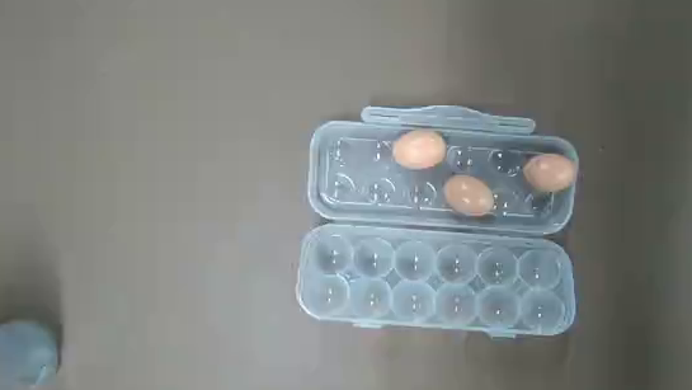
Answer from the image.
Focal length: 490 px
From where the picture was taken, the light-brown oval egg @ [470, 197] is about 54.5 centimeters away.
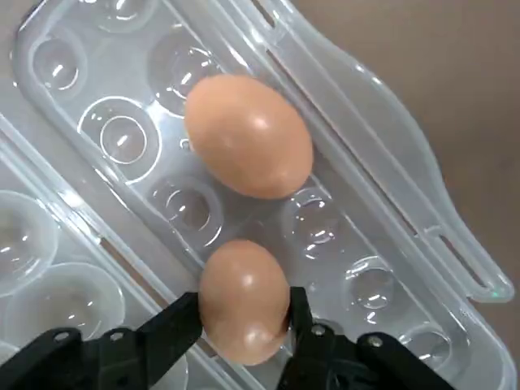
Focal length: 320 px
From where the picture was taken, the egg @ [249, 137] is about 11.8 centimeters away.
